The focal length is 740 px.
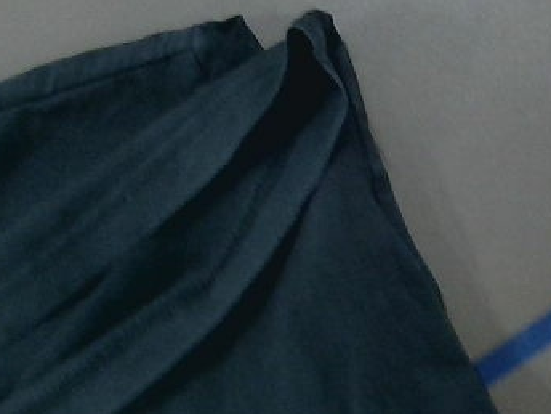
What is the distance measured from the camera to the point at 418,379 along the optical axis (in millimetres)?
253

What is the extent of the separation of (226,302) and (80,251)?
66 mm

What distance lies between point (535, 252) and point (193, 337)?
0.425 feet

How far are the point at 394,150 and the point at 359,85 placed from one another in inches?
1.10

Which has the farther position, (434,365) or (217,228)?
(217,228)

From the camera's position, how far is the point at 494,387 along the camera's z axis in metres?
0.249

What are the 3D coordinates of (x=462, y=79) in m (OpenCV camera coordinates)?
(0.067, -0.046, 0.258)

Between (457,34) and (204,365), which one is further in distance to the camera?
(204,365)

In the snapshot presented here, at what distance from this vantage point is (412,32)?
10.46 inches

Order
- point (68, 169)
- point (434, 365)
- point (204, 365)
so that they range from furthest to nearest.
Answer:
1. point (68, 169)
2. point (204, 365)
3. point (434, 365)

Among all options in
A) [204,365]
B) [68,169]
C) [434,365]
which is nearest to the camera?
[434,365]

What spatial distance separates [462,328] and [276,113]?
10.2cm

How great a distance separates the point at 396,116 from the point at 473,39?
0.039 m

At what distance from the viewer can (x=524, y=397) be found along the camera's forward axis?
0.803 ft

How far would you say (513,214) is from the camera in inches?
9.83

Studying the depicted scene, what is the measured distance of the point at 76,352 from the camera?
305 millimetres

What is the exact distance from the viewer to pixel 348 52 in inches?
10.83

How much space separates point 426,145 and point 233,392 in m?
0.115

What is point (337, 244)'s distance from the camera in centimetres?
26.7

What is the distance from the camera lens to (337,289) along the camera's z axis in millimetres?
266

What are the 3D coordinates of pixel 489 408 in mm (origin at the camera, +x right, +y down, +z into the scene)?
(72, 68, 247)

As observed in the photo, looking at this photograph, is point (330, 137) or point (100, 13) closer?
point (330, 137)

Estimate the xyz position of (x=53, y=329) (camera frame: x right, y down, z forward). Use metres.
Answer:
(-0.087, 0.048, 0.311)
